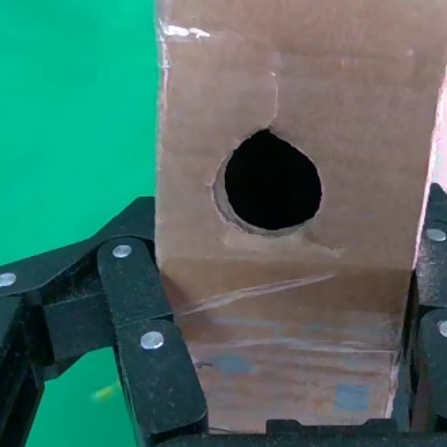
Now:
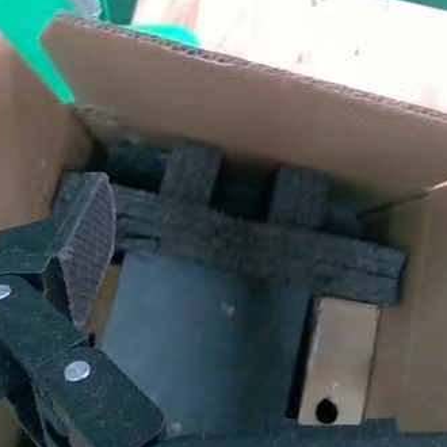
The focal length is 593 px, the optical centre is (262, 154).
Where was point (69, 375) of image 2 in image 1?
on the gripper
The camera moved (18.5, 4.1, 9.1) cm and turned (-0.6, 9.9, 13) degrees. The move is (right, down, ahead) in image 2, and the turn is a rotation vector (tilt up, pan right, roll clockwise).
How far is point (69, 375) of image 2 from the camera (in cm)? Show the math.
Match in image 1: it moves with the camera, so can't triangulate
Estimated depth ≈ 8.0 cm
